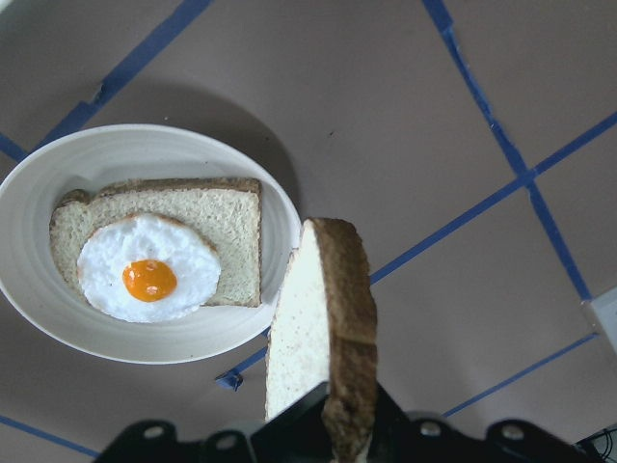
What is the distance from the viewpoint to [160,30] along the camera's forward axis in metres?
0.24

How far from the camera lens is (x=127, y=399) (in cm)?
41.3

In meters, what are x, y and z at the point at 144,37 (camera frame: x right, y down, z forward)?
(-0.090, -0.106, 0.243)

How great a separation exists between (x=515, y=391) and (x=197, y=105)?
18.49 inches

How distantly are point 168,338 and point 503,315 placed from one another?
12.14 inches

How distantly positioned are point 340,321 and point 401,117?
20.0cm

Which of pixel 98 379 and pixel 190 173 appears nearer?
pixel 190 173

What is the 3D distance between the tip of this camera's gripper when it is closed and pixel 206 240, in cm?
17.1

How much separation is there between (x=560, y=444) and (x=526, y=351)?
0.42 meters

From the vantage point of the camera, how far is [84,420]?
0.42m

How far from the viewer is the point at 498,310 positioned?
426 mm

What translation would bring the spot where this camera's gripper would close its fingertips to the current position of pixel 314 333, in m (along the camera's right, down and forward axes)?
(-0.010, -0.016, 0.024)

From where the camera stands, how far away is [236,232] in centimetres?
30.2

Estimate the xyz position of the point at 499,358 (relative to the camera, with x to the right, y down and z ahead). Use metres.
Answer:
(0.200, 0.134, 0.473)

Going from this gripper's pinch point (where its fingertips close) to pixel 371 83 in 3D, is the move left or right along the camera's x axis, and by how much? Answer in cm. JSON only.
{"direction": "right", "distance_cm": 2.6}

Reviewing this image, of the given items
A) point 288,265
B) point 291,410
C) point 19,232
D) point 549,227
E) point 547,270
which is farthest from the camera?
point 547,270

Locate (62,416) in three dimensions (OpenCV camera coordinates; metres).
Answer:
(-0.229, 0.170, 0.411)

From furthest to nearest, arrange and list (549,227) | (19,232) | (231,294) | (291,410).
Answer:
1. (549,227)
2. (231,294)
3. (19,232)
4. (291,410)

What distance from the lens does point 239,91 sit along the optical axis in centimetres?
26.8

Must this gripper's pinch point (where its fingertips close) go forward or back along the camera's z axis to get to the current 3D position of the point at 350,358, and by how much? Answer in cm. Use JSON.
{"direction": "back", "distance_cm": 3.6}

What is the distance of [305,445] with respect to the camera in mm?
107

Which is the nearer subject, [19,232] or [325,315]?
[325,315]

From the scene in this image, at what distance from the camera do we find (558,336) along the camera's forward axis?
46.7 cm

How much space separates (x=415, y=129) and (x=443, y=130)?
2.1 centimetres

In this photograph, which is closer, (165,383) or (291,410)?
(291,410)

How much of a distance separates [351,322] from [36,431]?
1.401ft

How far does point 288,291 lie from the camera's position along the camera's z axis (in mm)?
201
